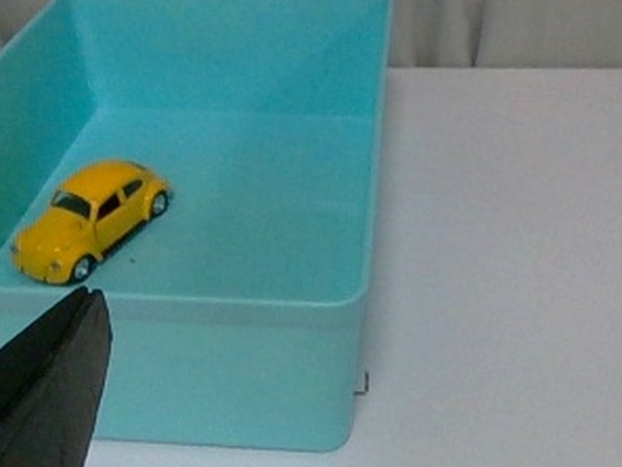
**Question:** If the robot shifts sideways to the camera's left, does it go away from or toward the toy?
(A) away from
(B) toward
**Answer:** B

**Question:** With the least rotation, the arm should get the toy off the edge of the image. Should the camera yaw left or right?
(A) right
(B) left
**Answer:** A

